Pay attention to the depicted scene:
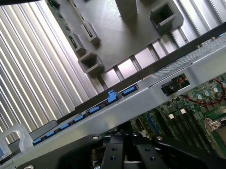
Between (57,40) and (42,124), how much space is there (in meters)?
0.20

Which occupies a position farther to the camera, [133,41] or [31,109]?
[31,109]

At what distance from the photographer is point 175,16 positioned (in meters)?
0.21

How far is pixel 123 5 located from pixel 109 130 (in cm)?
19.5

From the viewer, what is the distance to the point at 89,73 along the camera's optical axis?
0.26 metres

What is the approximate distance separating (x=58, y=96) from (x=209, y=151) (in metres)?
0.32

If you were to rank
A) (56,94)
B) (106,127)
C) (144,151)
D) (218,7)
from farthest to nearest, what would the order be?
(56,94) > (218,7) > (106,127) > (144,151)

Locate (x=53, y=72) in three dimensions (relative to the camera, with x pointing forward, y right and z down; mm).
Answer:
(315, -136, -31)

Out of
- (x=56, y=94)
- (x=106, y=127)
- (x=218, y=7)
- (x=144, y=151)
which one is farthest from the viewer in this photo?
(x=56, y=94)

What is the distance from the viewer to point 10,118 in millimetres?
352

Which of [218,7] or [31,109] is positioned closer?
[218,7]

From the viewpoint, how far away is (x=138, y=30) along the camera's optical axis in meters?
0.26

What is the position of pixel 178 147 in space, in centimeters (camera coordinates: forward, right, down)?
(8.8, 4.2, 3.9)

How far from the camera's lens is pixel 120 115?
11.4 centimetres

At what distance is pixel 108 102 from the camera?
14.4cm

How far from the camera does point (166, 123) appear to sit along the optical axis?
0.817 feet

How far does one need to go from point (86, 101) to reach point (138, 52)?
147mm

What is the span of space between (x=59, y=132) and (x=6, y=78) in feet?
0.96

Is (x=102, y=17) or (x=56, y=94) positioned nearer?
(x=102, y=17)

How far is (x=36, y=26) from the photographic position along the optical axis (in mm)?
312

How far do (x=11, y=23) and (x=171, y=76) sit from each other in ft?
1.27

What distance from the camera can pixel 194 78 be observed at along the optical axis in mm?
101

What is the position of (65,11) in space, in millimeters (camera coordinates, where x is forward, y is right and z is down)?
(286, -97, -155)
